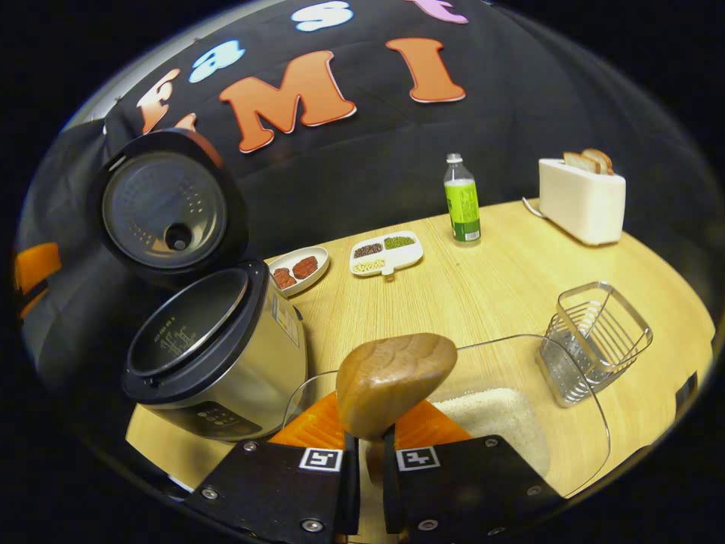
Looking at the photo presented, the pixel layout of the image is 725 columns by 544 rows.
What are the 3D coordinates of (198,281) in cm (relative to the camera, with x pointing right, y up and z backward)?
(-24.3, -1.4, -30.0)

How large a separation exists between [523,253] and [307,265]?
0.462 m

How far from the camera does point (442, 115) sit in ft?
1.542

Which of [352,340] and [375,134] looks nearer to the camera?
[352,340]

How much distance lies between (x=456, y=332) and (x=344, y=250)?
0.396 m

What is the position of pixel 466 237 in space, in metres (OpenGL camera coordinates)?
(0.198, 0.075, -0.428)

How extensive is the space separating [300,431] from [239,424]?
0.147 m

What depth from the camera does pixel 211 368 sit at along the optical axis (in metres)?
0.142

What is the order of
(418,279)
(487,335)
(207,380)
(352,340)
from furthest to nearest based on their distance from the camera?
(418,279) > (352,340) > (487,335) > (207,380)

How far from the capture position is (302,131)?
51.7cm

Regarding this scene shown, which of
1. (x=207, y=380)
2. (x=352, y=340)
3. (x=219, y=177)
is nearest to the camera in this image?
(x=207, y=380)

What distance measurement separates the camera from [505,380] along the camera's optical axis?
190mm

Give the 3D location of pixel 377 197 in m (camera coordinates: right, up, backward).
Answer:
(0.039, 0.229, -0.629)

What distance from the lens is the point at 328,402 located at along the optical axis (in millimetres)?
111

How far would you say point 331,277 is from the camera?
50.7cm

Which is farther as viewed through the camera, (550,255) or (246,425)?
(550,255)

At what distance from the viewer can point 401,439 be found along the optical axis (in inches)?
3.12

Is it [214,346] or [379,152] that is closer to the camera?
[214,346]

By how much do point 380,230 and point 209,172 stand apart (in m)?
0.493

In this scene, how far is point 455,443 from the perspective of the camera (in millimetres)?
65

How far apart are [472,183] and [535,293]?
236mm

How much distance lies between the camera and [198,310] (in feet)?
0.975

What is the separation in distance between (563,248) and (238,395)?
1.747 feet
